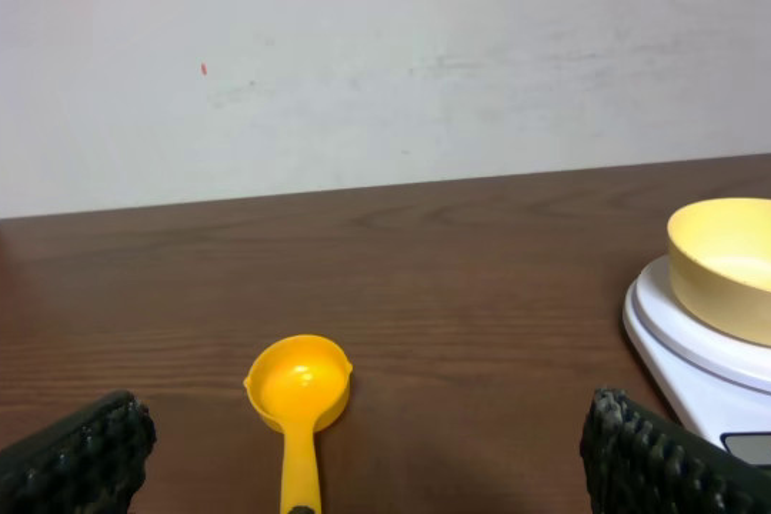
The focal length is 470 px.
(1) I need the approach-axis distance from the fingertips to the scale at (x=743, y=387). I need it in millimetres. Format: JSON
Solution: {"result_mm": 129}
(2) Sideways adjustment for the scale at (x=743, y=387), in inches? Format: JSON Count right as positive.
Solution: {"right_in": 8.2}
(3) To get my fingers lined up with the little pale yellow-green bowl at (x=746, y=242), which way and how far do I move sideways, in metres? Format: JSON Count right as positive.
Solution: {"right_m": 0.260}
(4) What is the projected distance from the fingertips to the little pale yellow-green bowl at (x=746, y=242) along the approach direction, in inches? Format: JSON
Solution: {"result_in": 8.7}
